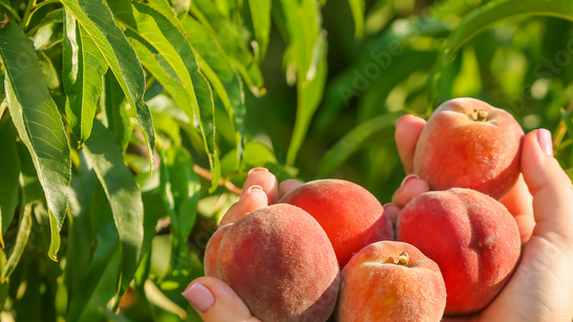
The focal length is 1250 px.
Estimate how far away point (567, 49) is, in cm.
93.0
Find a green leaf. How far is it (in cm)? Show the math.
Location: (35, 121)
Edges: (9, 22), (56, 257)
Apparent span = sqrt((56 - 9)^2 + (257 - 22)^2) = 240 px
Physical span ≈ 11.3 cm
Depth = focal length * physical span / apparent span = 1250 * 11.3 / 240 = 58.9 cm
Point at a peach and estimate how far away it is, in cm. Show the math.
Location: (464, 243)
Edges: (425, 192), (499, 291)
Apparent span = sqrt((499 - 425)^2 + (291 - 192)^2) = 124 px
Physical span ≈ 6.9 cm
Depth = focal length * physical span / apparent span = 1250 * 6.9 / 124 = 69.6 cm
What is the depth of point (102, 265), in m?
0.693
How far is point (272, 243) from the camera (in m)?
0.635
